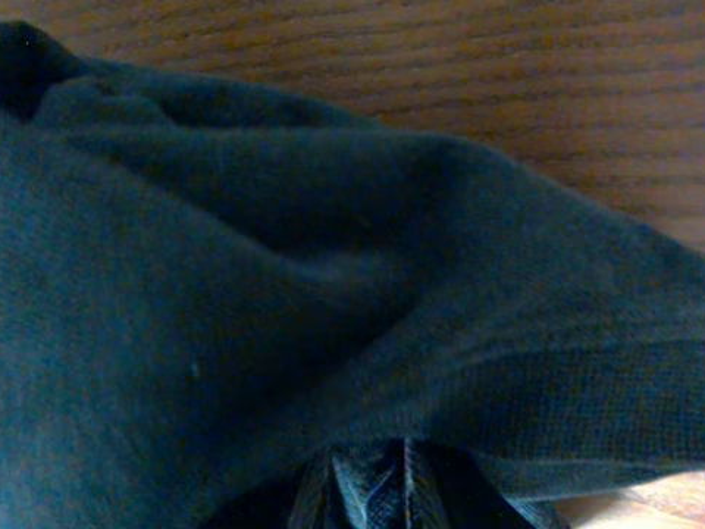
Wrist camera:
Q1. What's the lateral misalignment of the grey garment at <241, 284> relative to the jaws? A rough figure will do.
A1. Maybe 2 centimetres to the left.

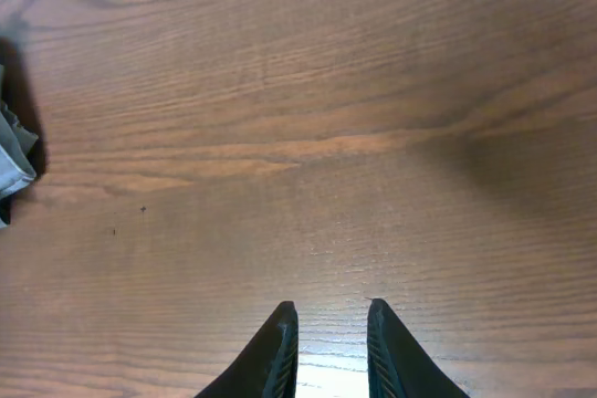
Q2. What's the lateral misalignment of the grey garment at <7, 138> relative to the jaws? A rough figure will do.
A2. Maybe 34 centimetres to the left.

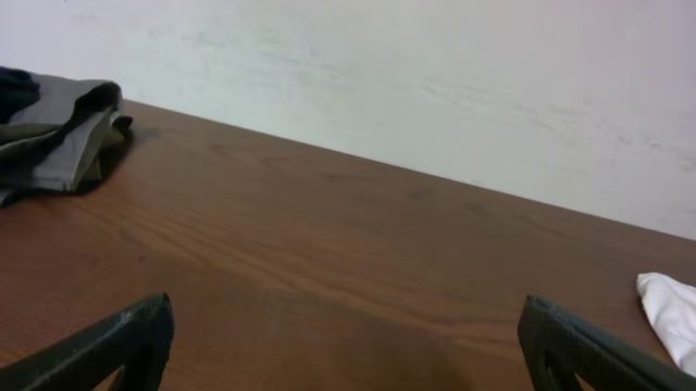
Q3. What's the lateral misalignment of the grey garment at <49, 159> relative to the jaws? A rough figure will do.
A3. Maybe 33 centimetres to the left.

